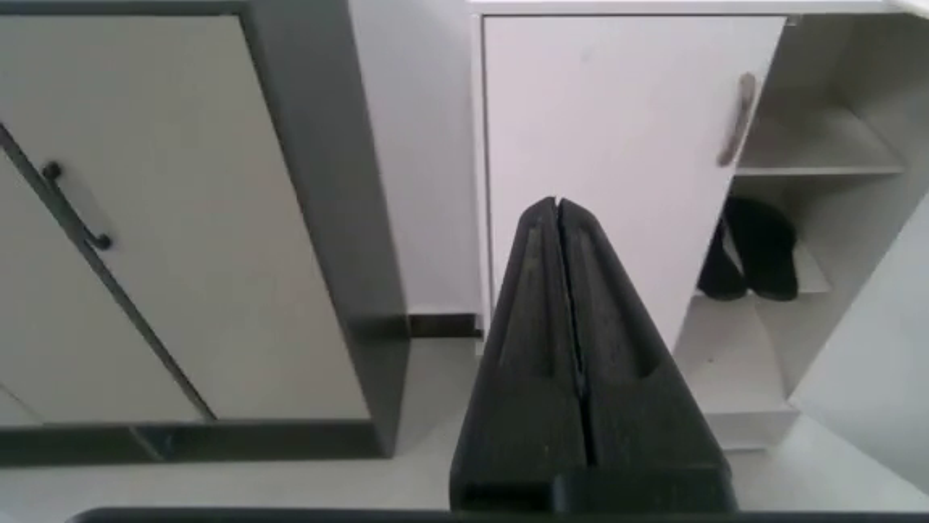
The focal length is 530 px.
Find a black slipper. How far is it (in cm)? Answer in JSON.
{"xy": [762, 230], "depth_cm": 81.4}
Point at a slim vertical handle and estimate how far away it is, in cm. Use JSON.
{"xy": [747, 81], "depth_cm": 46.1}
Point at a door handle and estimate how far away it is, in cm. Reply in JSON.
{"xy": [102, 242], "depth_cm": 56.2}
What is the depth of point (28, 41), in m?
0.42
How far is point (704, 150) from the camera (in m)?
0.51
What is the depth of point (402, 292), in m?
1.04
